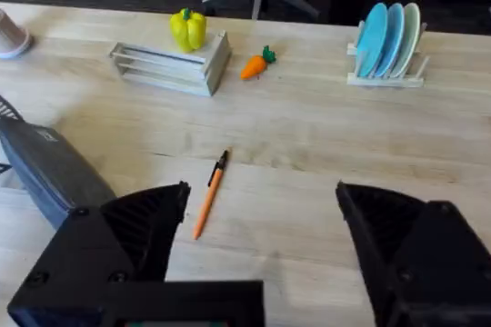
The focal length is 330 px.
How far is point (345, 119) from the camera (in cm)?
56.0
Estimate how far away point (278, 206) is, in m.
0.503
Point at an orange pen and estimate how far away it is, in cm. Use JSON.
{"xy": [220, 166], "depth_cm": 53.0}
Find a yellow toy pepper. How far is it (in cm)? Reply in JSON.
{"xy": [187, 21], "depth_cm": 52.6}
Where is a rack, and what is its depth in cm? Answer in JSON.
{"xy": [407, 81], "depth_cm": 56.8}
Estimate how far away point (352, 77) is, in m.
0.581
